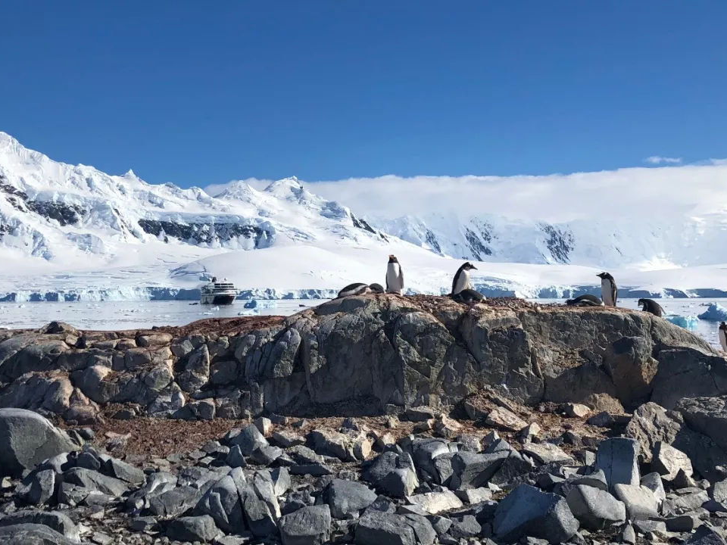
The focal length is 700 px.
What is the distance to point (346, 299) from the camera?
10.8 meters

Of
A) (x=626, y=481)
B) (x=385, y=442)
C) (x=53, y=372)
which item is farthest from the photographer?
(x=53, y=372)

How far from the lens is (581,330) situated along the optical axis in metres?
10.3

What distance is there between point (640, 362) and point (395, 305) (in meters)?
3.52

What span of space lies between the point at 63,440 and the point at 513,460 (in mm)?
4968

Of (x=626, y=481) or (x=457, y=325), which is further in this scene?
(x=457, y=325)

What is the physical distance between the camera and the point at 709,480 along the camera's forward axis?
7328 mm

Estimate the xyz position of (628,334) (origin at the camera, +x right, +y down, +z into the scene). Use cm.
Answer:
(388, 91, 1022)

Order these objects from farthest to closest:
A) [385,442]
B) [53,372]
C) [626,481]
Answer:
[53,372] > [385,442] > [626,481]

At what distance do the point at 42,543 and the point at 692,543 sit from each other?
4970 mm

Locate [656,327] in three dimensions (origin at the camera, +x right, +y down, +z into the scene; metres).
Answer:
(4.35, 0.81, 10.33)

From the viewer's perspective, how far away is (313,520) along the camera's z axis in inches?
230

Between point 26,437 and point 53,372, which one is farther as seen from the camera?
point 53,372

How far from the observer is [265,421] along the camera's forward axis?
8742 mm

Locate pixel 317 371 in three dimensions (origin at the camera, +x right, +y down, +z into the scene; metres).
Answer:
(-0.65, 1.39, 9.86)

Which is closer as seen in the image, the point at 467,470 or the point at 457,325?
the point at 467,470

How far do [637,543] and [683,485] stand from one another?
1.64 meters

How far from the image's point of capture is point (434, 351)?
9.86m

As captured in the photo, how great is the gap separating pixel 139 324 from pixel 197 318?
525 cm

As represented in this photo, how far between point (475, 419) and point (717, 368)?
3431 mm

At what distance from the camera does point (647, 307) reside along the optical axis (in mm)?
13784

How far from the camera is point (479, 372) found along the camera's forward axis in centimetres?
979

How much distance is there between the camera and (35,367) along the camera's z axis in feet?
33.2
